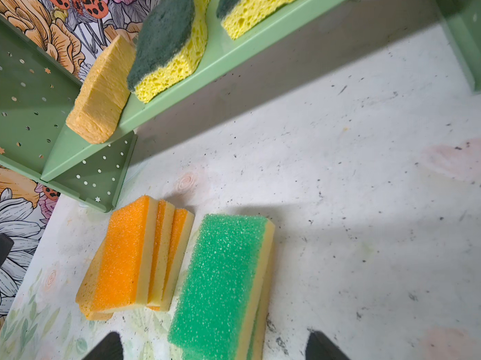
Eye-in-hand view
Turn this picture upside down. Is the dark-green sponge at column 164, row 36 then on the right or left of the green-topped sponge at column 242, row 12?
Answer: right
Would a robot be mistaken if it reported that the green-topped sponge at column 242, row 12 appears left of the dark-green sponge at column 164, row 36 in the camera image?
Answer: yes
